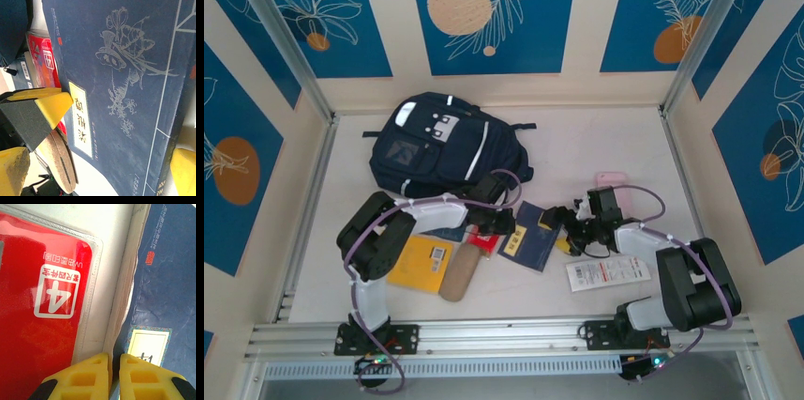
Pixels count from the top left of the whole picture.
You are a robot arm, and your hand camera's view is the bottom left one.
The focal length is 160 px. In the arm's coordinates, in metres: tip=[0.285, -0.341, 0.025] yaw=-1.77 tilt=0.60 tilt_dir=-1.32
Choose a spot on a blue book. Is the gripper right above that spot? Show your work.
Blue book: pixel (185, 285)
Going straight down, the gripper lands at: (114, 361)
Error right in the picture ≈ 0.049 m
Error up in the picture ≈ 0.041 m
Picture right, in the arm's axes = (cos(yaw), sin(yaw)) = (cos(-1.77), sin(-1.77)) = (-0.198, -0.980)
Picture up, in the arm's axes = (-sin(yaw), cos(yaw)) = (0.980, -0.198)
Move = error right × picture right + error up × picture up = 0.049 × (-0.198, -0.980) + 0.041 × (0.980, -0.198) = (0.030, -0.056) m
Target = tip + move = (0.285, -0.341) + (0.030, -0.056) = (0.315, -0.397) m
Length of the move = √(0.030² + (-0.056)²) = 0.064 m
Lined up (within 0.02 m)? 0.064 ≥ 0.02, so no
